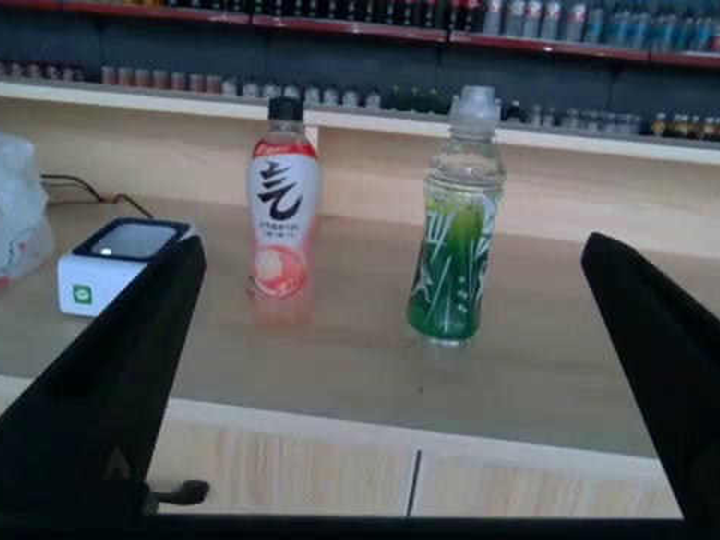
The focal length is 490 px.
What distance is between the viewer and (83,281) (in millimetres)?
443

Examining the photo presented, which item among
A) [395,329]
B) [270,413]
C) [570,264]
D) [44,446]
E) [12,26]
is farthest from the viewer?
[12,26]

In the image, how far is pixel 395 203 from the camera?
800mm

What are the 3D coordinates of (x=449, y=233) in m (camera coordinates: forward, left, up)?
(0.419, -0.077, 0.031)

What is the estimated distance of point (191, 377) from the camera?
0.39 meters

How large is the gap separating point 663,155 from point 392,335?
17.05 inches

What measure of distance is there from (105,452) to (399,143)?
0.72m

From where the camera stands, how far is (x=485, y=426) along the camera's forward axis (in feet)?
1.23

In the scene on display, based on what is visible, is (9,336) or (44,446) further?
(9,336)

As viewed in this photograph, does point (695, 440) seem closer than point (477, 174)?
Yes

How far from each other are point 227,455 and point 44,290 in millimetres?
276

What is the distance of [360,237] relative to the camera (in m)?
0.73

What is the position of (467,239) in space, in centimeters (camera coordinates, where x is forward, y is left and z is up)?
(41.8, -9.2, 2.6)

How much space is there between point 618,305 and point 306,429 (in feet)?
1.00

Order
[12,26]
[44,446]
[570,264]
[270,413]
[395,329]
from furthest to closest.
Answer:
[12,26]
[570,264]
[395,329]
[270,413]
[44,446]

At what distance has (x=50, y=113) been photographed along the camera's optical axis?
782mm

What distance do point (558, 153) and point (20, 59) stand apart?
240.0 centimetres

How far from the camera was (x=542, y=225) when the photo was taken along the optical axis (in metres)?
0.81

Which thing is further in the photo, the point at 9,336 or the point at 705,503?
the point at 9,336

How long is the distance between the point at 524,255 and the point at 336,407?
45.0 centimetres

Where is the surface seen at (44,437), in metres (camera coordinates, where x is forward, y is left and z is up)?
(0.067, 0.043, -0.023)

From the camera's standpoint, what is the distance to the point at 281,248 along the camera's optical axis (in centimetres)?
43.3

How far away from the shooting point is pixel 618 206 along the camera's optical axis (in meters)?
0.78
